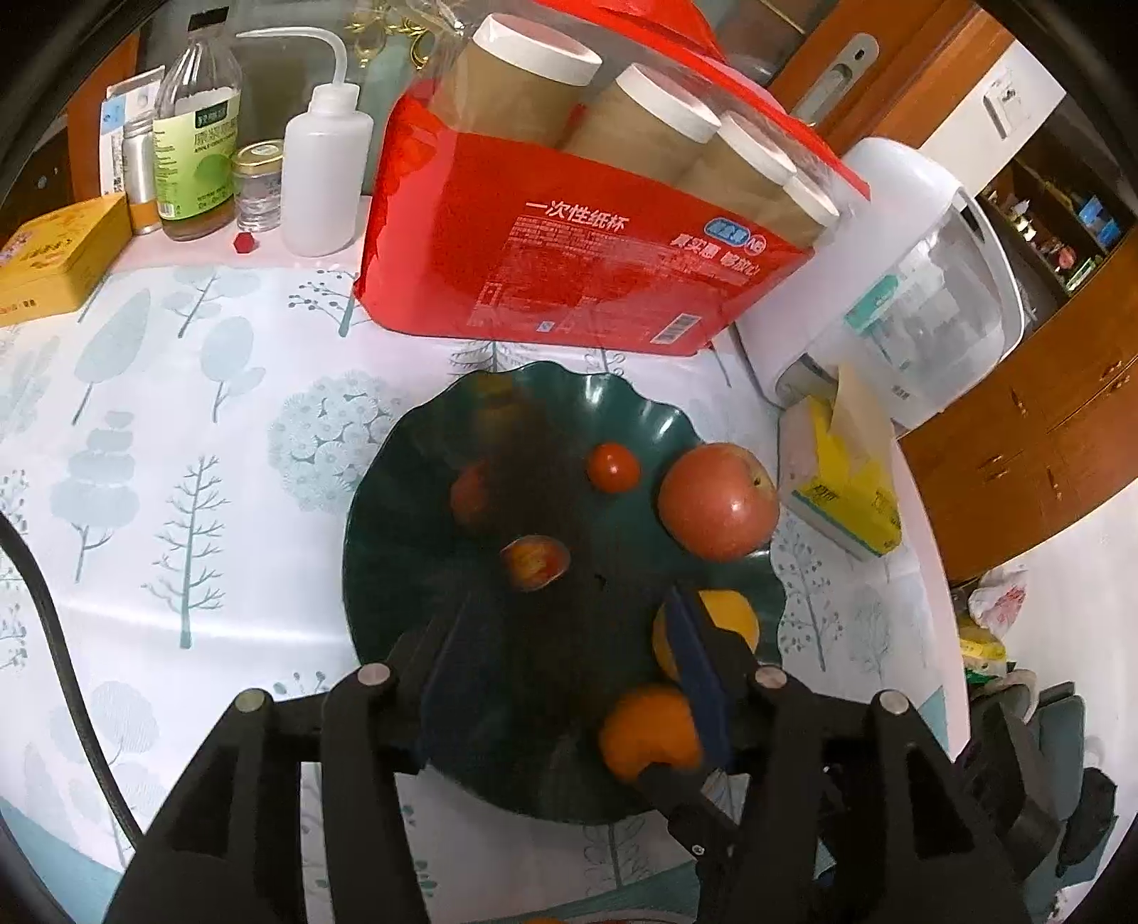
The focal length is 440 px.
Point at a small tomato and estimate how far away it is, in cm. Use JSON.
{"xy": [614, 468], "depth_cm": 23.6}
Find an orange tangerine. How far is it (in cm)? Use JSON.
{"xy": [649, 733], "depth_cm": 15.7}
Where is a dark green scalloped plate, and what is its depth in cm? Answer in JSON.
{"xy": [399, 527], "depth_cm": 18.4}
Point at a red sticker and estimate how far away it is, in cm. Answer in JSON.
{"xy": [245, 243], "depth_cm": 22.1}
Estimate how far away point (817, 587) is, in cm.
30.0
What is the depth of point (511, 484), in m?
0.224
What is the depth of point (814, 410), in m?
0.329
